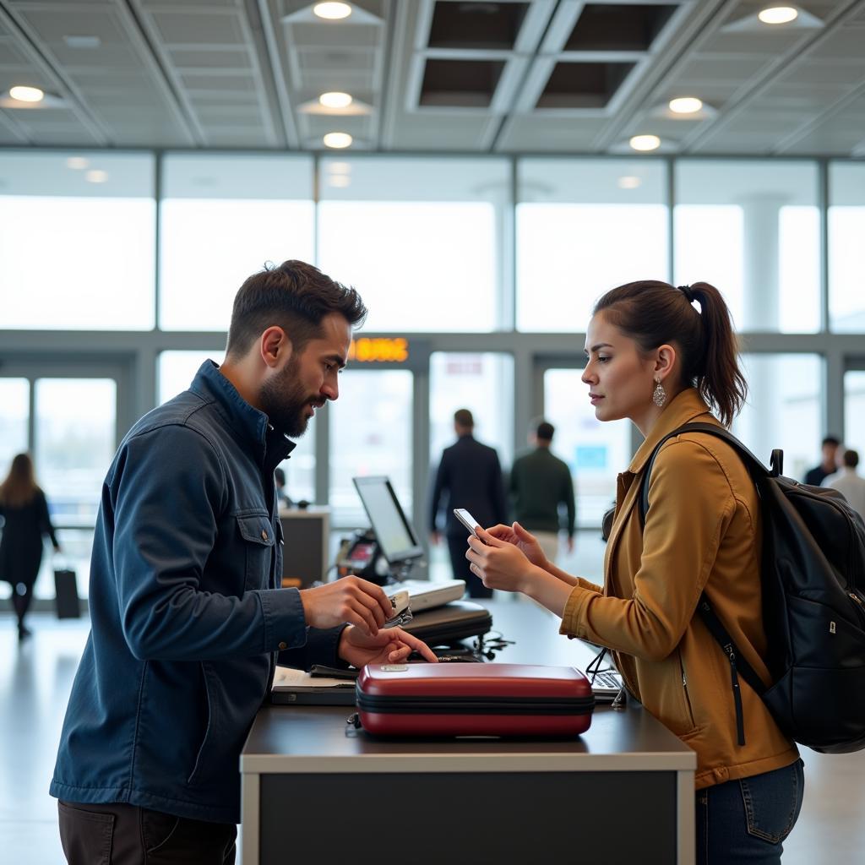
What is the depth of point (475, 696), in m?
1.367
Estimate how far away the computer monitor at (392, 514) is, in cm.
395.9
